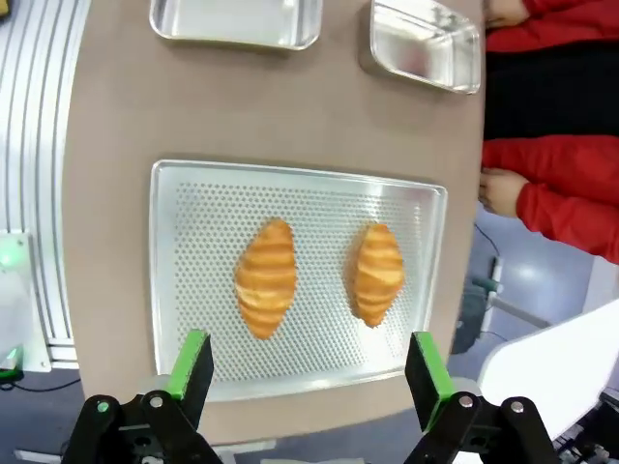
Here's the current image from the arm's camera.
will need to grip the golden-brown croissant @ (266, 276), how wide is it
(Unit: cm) About 7.1 centimeters, judging by the image.
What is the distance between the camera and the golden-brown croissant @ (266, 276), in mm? Close to 389 millimeters.
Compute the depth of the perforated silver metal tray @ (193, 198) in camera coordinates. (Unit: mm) Roughly 385 millimeters from the viewpoint.
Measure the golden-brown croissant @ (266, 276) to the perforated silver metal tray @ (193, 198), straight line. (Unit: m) Approximately 0.122 meters.
